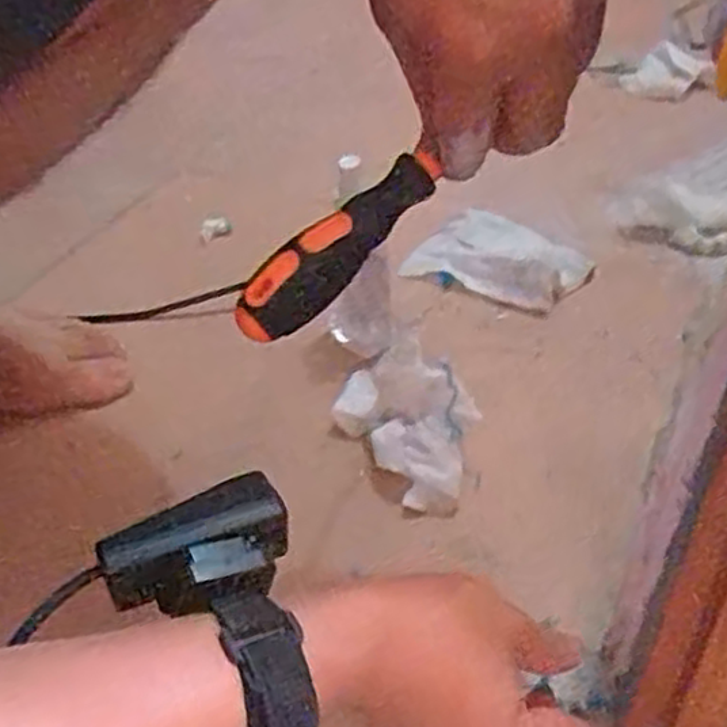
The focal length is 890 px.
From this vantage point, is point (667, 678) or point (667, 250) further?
point (667, 250)

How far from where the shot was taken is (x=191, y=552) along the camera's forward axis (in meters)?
0.320

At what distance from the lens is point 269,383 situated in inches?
24.76

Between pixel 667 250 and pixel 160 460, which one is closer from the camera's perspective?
pixel 160 460

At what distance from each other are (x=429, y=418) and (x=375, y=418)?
0.040 meters

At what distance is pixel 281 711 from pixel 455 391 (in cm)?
28.2

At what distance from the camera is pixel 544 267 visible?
0.695 metres

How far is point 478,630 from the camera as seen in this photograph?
331 millimetres

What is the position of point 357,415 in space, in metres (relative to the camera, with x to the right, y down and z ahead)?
(-0.003, 0.035, 0.571)

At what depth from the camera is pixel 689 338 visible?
637mm

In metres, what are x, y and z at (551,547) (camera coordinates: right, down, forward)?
(0.109, 0.106, 0.497)

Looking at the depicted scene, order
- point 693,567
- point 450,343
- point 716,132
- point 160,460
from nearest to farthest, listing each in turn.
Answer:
point 693,567 < point 160,460 < point 450,343 < point 716,132

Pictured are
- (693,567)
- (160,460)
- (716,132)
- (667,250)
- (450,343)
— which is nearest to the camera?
(693,567)

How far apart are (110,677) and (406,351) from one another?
0.343 meters

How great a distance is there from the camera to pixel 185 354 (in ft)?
2.118

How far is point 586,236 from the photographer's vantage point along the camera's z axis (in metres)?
0.760

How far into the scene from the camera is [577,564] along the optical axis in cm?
48.7

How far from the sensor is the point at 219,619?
0.303m

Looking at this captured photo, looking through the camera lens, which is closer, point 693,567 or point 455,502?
point 693,567

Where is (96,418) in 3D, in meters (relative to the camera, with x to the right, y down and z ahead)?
(-0.172, 0.038, 0.595)

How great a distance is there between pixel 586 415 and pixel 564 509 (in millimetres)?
93

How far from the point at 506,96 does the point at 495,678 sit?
0.209 m

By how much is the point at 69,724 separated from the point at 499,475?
0.326 meters
